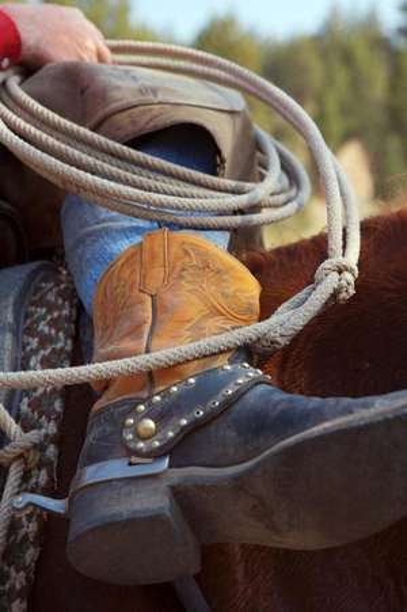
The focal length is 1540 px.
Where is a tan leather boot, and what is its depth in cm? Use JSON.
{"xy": [168, 307], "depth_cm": 104.6}
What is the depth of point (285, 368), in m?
1.13
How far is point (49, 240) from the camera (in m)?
1.35
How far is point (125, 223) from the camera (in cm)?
117.7
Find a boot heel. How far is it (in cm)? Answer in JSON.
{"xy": [130, 533], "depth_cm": 97.0}
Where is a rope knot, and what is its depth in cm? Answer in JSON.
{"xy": [342, 274], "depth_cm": 107.9}
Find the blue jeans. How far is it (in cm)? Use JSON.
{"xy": [122, 230], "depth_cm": 117.3}
